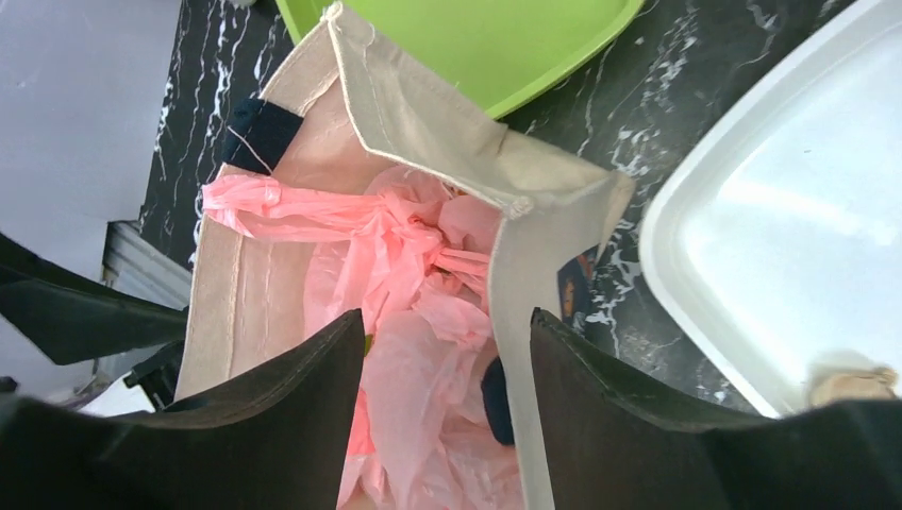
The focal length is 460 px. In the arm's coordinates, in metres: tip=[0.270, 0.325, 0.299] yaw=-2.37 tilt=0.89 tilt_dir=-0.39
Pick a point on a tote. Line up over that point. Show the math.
Tote: pixel (426, 118)
Where the gripper would land: (584, 258)
Gap right in the picture ≈ -0.055 m
Gap up in the picture ≈ 0.087 m
Picture right, in the arm's axes = (cos(yaw), sin(yaw)) = (cos(-2.37), sin(-2.37)) = (-0.717, -0.697)
Picture up, in the arm's axes = (-sin(yaw), cos(yaw)) = (0.697, -0.717)
Move = gap right · picture right + gap up · picture up = -0.055 · (-0.717, -0.697) + 0.087 · (0.697, -0.717) = (0.100, -0.024) m
Target = tip + move = (0.270, 0.325) + (0.100, -0.024) = (0.370, 0.301) m
Distance to move = √(0.100² + (-0.024)²) = 0.103 m
Lined up already (within 0.02 m)? 0.103 ≥ 0.02, so no
